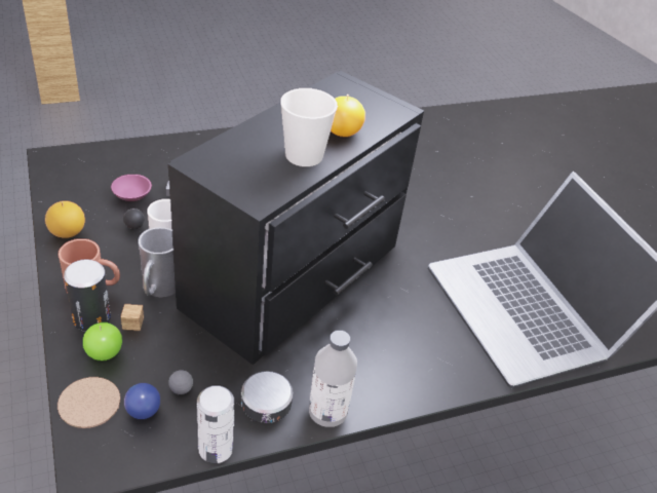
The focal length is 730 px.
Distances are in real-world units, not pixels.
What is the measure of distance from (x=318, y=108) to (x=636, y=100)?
1354mm

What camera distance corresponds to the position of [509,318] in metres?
1.424

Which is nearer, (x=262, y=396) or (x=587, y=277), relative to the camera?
(x=262, y=396)

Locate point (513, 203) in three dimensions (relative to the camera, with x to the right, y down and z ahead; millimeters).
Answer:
(434, -100, 1720)

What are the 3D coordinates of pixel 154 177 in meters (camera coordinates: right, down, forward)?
(-0.394, -0.157, 1.663)

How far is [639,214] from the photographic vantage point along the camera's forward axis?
1.739 meters

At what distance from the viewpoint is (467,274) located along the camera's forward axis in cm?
150.5

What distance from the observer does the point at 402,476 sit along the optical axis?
203.7 cm

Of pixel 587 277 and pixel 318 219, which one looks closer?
pixel 318 219

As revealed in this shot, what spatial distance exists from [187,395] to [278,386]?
0.156 meters

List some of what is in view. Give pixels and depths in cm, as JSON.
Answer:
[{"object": "can", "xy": [87, 294], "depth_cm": 124.7}, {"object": "laptop", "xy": [555, 289], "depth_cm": 149.0}, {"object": "bottle", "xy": [333, 381], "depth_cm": 113.4}, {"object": "ball", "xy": [133, 219], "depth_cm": 149.7}]

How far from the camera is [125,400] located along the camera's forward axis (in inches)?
45.93

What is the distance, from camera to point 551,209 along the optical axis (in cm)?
152.6

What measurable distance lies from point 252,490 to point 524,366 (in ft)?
3.096

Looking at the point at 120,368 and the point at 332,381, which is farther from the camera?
the point at 120,368

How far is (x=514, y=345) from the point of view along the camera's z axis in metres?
1.373

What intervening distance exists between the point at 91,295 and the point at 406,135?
24.20 inches

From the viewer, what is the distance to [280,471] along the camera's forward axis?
2010mm
